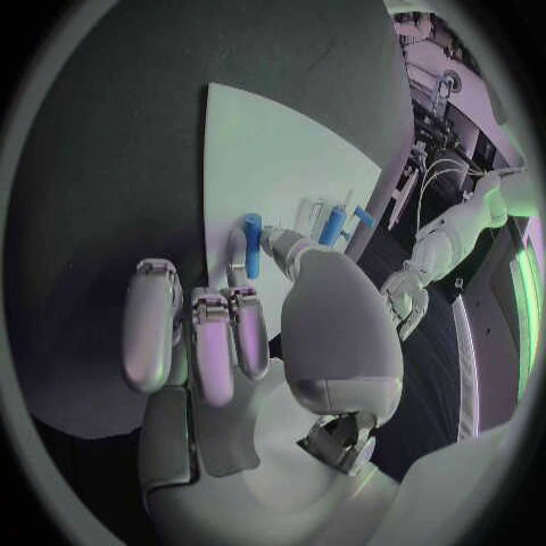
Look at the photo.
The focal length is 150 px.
How far away does the small blue peg at pixel 254,243 sit from the point where this was shot? 5.1in
Which is further off, the spot at 330,127 or the spot at 353,197? The spot at 353,197
Estimate the distance between the camera and the spot at 228,236. 4.7in
What's the distance from my viewpoint to the spot at 213,129? 2.7in
The spot at 148,238 or the spot at 330,141, which one's closer? The spot at 148,238
Estimate how far from the lens the spot at 336,137 is. 5.3in
